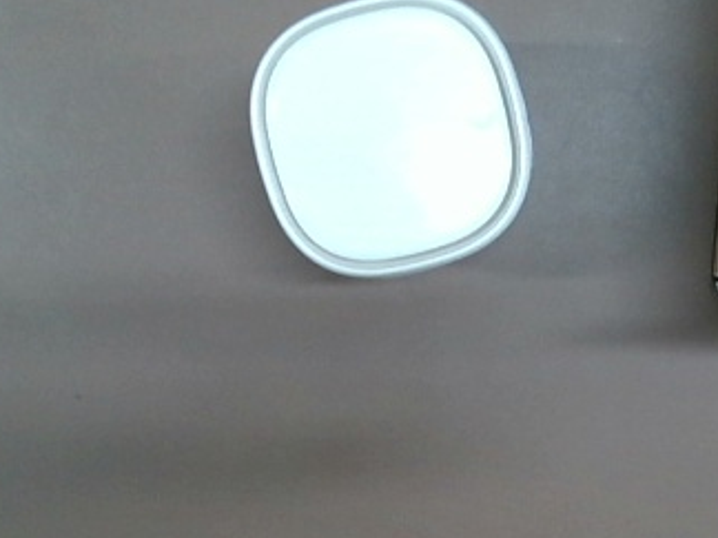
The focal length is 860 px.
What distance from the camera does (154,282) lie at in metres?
0.581

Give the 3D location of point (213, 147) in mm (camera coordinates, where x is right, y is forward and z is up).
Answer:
(-89, 569, 75)

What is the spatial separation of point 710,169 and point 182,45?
33.8cm

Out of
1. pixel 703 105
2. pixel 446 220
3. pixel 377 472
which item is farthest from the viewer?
pixel 377 472

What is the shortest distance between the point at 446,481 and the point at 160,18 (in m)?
0.346

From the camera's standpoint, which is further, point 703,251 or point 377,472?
point 377,472

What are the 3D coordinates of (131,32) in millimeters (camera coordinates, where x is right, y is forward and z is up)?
(-137, 570, 144)

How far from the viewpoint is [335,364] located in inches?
22.39

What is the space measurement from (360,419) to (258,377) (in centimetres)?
7.3

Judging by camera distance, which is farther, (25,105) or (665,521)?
(25,105)

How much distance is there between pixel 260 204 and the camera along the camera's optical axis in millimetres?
567

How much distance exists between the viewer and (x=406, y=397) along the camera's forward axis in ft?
1.850

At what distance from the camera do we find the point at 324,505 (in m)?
0.577

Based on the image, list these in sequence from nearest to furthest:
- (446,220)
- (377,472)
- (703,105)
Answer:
1. (446,220)
2. (703,105)
3. (377,472)

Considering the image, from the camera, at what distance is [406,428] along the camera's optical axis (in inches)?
22.25

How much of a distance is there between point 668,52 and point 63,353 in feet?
1.430

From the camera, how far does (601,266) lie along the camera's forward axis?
1.771 feet

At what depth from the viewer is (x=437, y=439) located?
0.563 m

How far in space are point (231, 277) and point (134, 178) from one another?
87 millimetres

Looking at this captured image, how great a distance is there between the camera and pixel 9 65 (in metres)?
0.582

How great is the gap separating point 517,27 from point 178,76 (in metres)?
0.213

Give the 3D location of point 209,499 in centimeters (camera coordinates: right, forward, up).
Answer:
(-10.2, 58.8, -15.8)

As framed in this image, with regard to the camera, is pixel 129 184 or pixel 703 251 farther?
pixel 129 184
